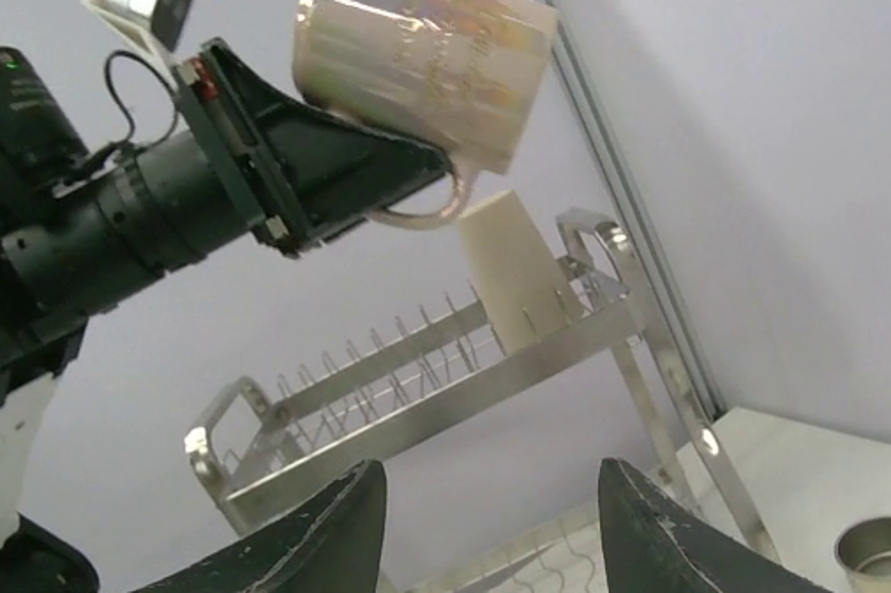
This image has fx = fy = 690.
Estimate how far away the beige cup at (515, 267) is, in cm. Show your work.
Physical size: about 7.7 cm
Opposite edges: (474, 288), (550, 250)
Apparent size = sqrt((550 - 474)^2 + (288 - 250)^2) = 85 px
Depth = focal length * physical size / apparent size = 690 * 7.7 / 85 = 62.5 cm
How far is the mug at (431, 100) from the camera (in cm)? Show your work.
Physical size: about 11.4 cm
Opposite edges: (293, 48), (521, 134)
Apparent size = sqrt((521 - 293)^2 + (134 - 48)^2) = 244 px
Depth = focal length * physical size / apparent size = 690 * 11.4 / 244 = 32.2 cm
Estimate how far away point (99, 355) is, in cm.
76.5
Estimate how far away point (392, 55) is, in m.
0.318
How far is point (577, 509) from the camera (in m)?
0.862
